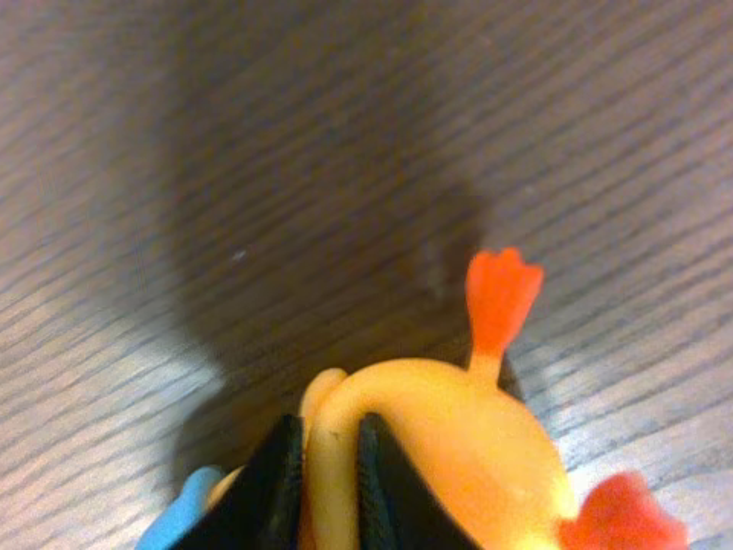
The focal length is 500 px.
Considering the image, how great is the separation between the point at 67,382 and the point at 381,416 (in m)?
0.075

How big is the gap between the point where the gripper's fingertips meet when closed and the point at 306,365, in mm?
23

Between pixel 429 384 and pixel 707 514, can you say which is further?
pixel 707 514

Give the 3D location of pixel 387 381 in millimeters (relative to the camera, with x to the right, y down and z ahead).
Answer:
(4, 21, 97)

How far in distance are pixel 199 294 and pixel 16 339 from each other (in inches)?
1.82

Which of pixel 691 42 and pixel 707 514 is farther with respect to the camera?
pixel 707 514

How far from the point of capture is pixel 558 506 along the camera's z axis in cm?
9.6

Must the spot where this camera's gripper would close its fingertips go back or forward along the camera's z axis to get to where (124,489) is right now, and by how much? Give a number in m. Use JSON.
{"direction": "forward", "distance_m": 0.024}

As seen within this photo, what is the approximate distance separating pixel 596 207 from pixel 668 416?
0.167ft

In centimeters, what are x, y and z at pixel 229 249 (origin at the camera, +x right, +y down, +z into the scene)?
(-3.0, -0.5, 10.5)

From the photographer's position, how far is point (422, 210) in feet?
0.341

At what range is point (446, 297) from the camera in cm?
10.8

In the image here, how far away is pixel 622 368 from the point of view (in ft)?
0.370

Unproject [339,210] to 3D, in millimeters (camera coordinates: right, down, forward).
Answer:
(-6, -14, 104)

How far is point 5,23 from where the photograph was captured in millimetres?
93

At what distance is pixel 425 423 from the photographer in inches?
3.70

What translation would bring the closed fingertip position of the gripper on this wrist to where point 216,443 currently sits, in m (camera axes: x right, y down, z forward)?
(-0.028, 0.006, 0.021)

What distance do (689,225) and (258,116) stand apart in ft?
0.296

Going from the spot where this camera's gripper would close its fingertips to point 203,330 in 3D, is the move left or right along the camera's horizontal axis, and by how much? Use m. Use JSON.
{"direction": "left", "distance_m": 0.029}

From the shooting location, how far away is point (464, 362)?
4.40 inches

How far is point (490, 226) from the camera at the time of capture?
0.344 feet

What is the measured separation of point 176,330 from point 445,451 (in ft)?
0.206

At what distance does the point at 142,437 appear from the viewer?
115mm

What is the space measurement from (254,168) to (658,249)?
0.085 m
